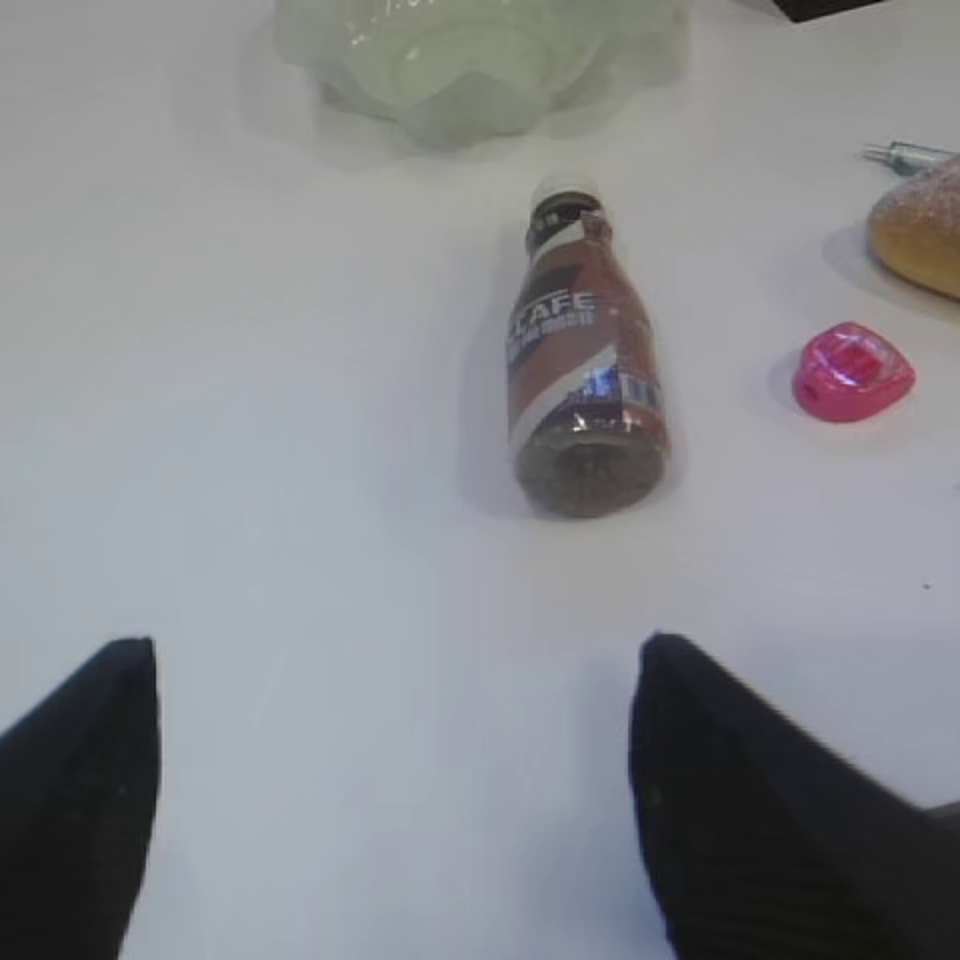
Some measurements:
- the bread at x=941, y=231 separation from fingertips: 37 cm
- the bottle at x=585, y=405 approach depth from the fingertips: 23 cm
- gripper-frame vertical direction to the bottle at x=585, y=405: down
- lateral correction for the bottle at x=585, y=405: 7 cm right
